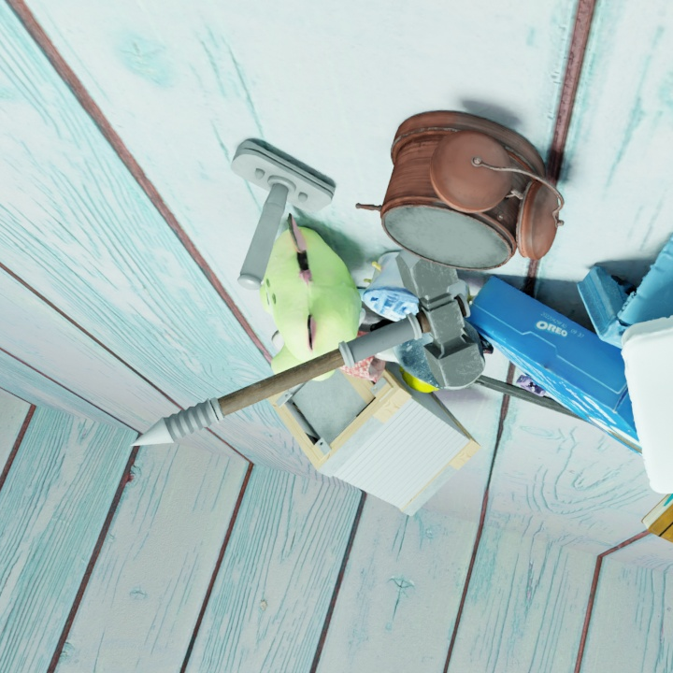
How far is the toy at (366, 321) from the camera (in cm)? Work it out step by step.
Edge pixels: (276, 350), (385, 321)
Physical size across the view: about 13.5 cm
Size in pixels = sqrt((385 - 276)^2 + (350 - 321)^2) = 113 px
Focal length: about 860 px
Depth = focal length * physical size / size in pixels = 860 * 13.5 / 113 = 102.7 cm
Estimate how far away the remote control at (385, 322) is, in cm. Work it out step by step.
Edge pixels: (362, 327), (494, 348)
Physical size across the view: about 16.3 cm
Size in pixels = sqrt((494 - 362)^2 + (348 - 327)^2) = 134 px
Depth = focal length * physical size / size in pixels = 860 * 16.3 / 134 = 104.6 cm
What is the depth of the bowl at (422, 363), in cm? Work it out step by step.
Edge pixels: (409, 375), (488, 344)
Physical size across the view: about 9.6 cm
Size in pixels = sqrt((488 - 409)^2 + (375 - 344)^2) = 85 px
Depth = focal length * physical size / size in pixels = 860 * 9.6 / 85 = 97.1 cm
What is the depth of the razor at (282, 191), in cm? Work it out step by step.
Edge pixels: (254, 138), (254, 289)
Physical size across the view: about 12.7 cm
Size in pixels = 289 - 138 = 151 px
Depth = focal length * physical size / size in pixels = 860 * 12.7 / 151 = 72.3 cm
